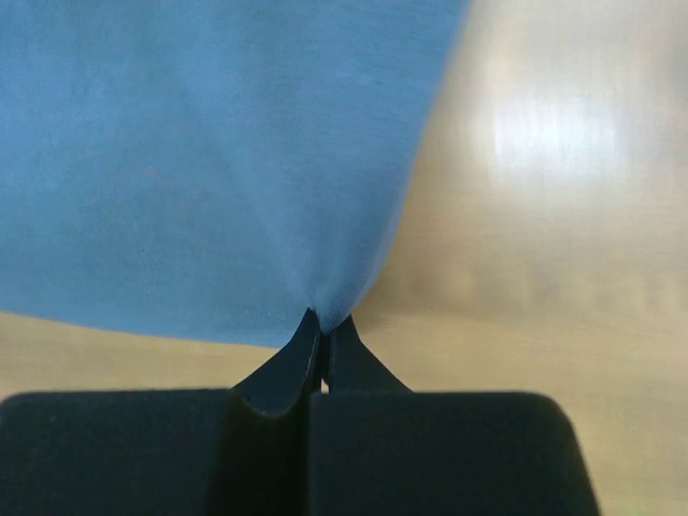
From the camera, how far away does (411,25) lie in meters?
0.100

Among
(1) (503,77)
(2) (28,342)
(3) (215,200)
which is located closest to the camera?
(1) (503,77)

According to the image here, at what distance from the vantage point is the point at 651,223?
123 mm

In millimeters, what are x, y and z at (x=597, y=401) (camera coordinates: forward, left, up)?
(167, -100, -56)

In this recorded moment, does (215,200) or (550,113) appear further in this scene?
(215,200)

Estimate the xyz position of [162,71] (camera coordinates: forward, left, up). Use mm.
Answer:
(115, 50, 52)

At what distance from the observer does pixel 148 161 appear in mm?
127

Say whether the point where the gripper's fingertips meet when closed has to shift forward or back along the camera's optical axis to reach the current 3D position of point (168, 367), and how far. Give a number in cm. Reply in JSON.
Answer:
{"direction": "forward", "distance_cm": 3.8}

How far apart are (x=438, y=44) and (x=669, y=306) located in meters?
0.114

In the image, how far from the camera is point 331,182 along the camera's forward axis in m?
0.122

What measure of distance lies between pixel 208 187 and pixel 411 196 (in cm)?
6.2

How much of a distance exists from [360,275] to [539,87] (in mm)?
72

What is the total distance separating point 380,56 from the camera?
0.105 metres

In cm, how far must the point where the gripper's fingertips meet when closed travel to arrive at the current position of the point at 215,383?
7.5

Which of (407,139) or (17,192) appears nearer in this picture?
(407,139)

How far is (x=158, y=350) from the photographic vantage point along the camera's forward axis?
18.1 cm

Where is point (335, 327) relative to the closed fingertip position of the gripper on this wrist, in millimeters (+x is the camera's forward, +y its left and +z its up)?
(-27, -2, 0)

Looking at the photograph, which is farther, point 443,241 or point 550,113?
point 443,241

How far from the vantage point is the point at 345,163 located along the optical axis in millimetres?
119

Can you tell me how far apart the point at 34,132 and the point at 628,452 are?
0.832 ft

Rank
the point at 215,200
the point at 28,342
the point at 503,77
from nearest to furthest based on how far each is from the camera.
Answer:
the point at 503,77, the point at 215,200, the point at 28,342

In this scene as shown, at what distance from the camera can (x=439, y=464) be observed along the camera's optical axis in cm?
3.1

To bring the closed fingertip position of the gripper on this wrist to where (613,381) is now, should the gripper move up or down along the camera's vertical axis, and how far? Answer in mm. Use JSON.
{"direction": "down", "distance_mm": 26}

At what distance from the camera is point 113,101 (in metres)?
0.119

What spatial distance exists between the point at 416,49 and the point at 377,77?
0.037ft

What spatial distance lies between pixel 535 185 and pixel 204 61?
0.097 metres

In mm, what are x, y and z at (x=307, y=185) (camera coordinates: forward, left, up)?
(124, 11, 22)
